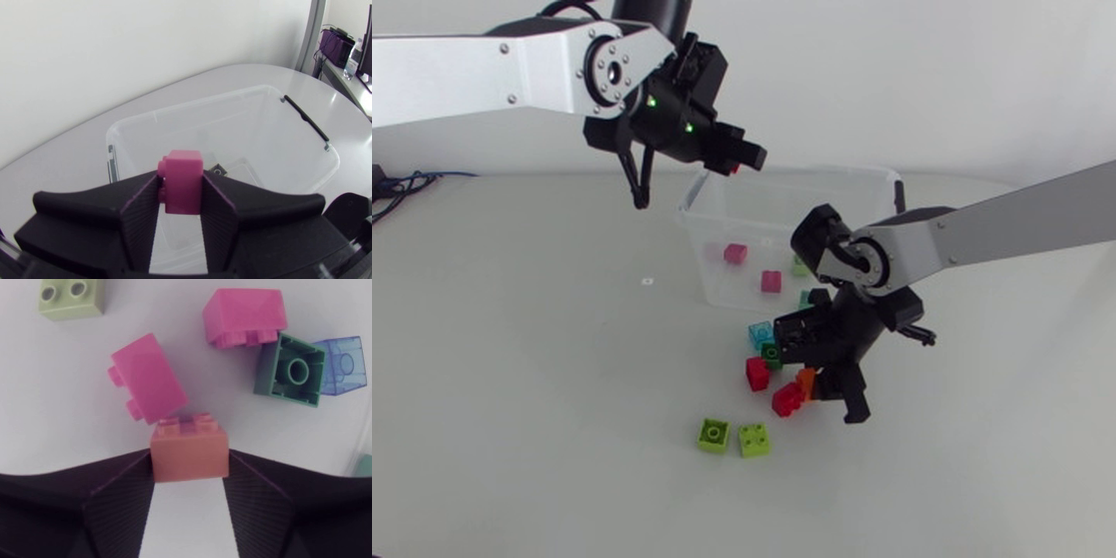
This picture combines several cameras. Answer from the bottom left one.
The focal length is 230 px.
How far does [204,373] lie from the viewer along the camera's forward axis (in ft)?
0.392

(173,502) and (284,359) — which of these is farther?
(173,502)

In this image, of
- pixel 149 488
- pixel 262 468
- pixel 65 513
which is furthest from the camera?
pixel 149 488

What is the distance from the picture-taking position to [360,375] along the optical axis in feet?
0.354

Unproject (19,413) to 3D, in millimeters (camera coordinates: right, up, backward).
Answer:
(-98, 0, -111)

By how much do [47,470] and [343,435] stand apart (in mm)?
196

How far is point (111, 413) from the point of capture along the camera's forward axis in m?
0.117

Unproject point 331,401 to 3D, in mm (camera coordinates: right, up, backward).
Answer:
(96, 9, -132)

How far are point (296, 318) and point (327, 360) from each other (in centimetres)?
3.5

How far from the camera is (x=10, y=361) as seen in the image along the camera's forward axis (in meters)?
0.105

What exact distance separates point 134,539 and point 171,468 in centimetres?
3.2

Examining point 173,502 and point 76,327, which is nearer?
point 76,327

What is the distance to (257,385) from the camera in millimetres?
117

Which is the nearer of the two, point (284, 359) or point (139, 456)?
point (139, 456)

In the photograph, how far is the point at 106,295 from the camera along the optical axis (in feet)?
0.350

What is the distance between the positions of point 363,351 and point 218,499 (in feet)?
0.489

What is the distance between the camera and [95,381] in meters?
0.114

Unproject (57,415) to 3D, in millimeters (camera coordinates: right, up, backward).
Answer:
(-71, 0, -114)

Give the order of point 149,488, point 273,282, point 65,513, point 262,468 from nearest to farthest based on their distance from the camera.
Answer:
point 65,513, point 262,468, point 149,488, point 273,282

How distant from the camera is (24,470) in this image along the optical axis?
11.6 cm

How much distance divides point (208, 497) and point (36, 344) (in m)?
0.133

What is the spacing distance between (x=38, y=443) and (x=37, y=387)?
3.2 cm

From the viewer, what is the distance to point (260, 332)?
93 mm
